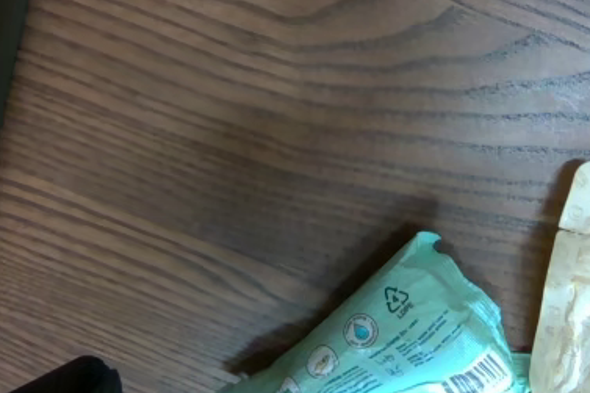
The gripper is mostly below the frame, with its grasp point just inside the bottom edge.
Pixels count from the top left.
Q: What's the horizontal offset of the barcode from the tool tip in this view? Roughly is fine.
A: 4 cm right.
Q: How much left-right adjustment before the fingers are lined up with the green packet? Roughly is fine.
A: 2 cm right.
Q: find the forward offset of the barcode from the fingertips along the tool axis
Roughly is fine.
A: 8 cm.
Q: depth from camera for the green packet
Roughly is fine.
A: 19 cm.
